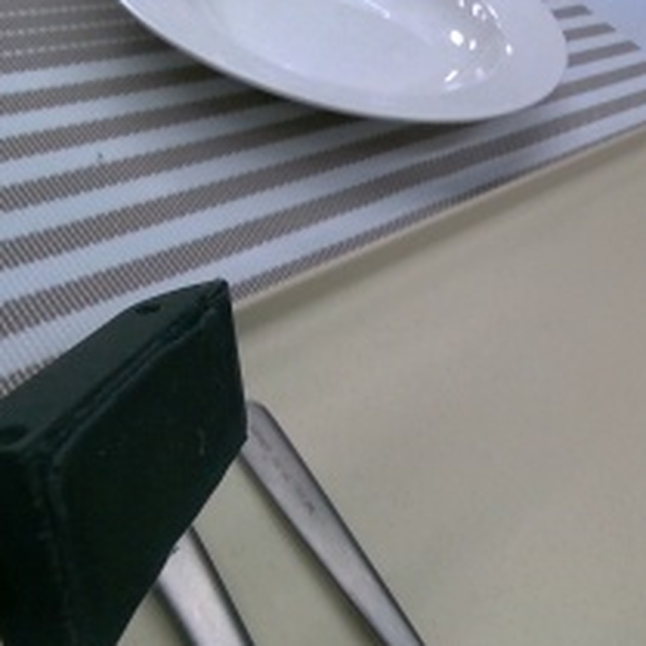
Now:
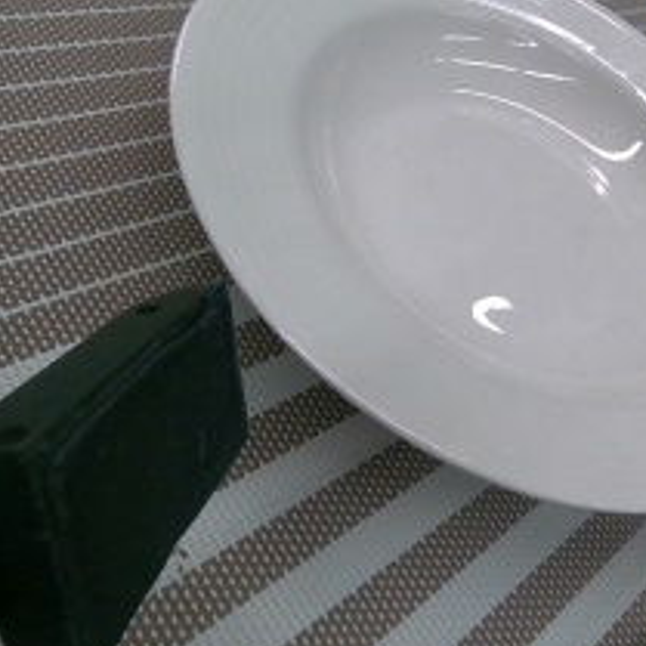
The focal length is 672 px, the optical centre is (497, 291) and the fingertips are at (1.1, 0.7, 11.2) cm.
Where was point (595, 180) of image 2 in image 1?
[385, 8]
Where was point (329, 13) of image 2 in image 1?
out of view
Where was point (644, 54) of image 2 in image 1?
out of view
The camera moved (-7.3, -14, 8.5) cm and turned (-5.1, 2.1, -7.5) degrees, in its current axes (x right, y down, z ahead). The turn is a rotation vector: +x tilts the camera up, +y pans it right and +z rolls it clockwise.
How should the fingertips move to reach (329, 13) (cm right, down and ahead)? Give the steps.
Same point in image 1: out of view, so can't triangulate
Estimated depth ≈ 20.2 cm
Right of the camera = (x - centre x) * depth / focal length = (329 - 497) * 20.2 / 672 = -5.0 cm
Down from the camera = (y - centre y) * depth / focal length = (13 - 291) * 20.2 / 672 = -8.4 cm
Offset = (right, down, depth) - fingertips = (-5.0, -8.4, 20.2) - (1.1, 0.7, 11.2) = (-6.1, -9.1, 9.0) cm
Between the fingers? no
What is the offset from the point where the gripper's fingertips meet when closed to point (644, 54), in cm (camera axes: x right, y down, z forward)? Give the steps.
Same point in image 1: out of view, so can't triangulate
Estimated depth ≈ 27.0 cm
Right of the camera = (x - centre x) * depth / focal length = (644 - 497) * 27.0 / 672 = 5.9 cm
Down from the camera = (y - centre y) * depth / focal length = (54 - 291) * 27.0 / 672 = -9.5 cm
Offset = (right, down, depth) - fingertips = (5.9, -9.5, 27.0) - (1.1, 0.7, 11.2) = (4.8, -10.2, 15.8) cm
Between the fingers? no
